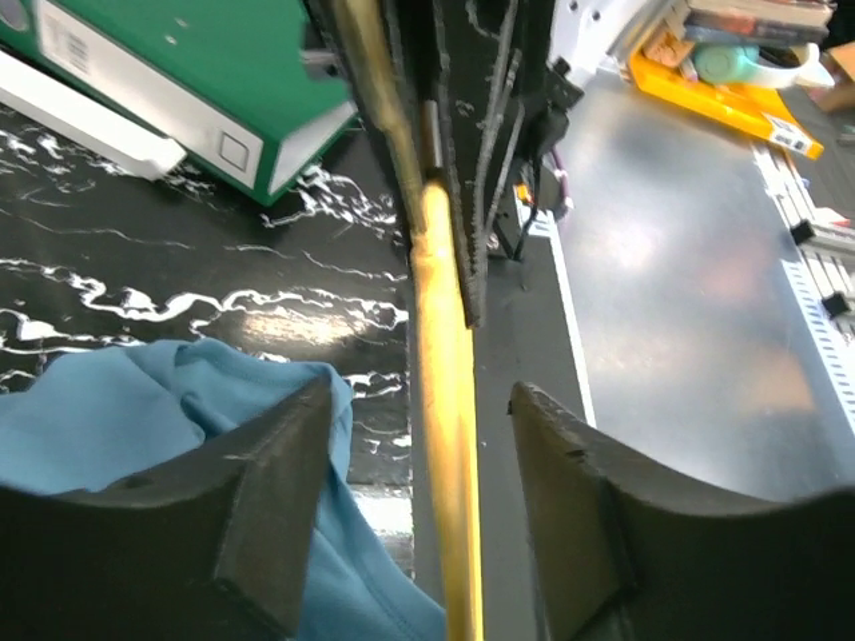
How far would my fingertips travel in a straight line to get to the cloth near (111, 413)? 22.8 cm
